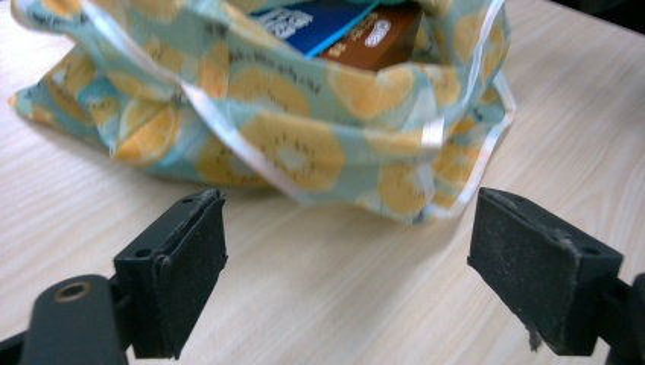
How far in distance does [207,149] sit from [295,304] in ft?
0.319

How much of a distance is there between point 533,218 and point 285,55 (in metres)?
0.125

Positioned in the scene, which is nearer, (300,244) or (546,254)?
(546,254)

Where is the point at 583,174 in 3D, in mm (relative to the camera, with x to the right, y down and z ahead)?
(196, -7, 246)

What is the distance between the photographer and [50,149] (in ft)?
0.705

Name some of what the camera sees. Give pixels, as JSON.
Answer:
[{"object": "bag", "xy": [305, 120]}]

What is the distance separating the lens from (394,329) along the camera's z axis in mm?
166

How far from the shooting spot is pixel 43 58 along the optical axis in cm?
27.5

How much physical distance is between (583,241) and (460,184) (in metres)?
0.165

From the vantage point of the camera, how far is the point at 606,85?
325 mm

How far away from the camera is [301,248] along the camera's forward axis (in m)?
0.189

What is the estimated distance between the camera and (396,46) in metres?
0.240

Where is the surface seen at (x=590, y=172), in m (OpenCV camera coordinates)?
(0.202, -0.008, 0.247)

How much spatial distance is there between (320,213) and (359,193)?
0.039 meters

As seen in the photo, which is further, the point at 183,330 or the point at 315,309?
the point at 315,309

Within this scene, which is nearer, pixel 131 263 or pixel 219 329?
pixel 131 263

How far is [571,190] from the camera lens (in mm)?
234

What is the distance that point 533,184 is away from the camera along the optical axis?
0.235 metres
